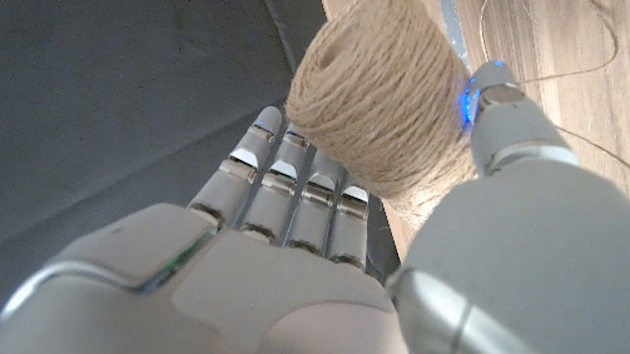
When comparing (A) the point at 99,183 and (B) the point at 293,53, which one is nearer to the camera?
(A) the point at 99,183

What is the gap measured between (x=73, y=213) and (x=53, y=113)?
0.454 ft

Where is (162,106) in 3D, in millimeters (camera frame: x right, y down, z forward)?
(-246, -104, 456)

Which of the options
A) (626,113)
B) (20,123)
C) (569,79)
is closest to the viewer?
(626,113)

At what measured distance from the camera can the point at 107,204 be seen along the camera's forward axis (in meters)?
0.44

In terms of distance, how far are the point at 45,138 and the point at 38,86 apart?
0.07m

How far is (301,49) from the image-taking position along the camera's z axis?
1.707 ft

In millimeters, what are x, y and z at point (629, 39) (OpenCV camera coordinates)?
(219, -89, 192)

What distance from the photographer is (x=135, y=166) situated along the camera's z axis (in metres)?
0.45

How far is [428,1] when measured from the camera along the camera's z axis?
319mm

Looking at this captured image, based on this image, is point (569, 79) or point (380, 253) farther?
point (380, 253)

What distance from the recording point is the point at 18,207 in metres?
0.40

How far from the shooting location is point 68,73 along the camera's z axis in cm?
41.9

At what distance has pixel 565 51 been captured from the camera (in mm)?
226

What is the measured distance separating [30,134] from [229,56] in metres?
0.30

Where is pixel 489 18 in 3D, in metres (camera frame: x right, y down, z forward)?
(0.168, -0.141, 0.268)

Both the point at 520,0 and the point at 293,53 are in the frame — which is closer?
the point at 520,0

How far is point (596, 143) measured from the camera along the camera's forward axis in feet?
0.75

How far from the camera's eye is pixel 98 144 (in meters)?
0.43

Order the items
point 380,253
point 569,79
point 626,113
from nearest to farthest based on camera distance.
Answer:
1. point 626,113
2. point 569,79
3. point 380,253

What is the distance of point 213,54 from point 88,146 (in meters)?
0.23

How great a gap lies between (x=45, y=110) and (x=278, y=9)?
15.27 inches

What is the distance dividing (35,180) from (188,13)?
32.6 centimetres
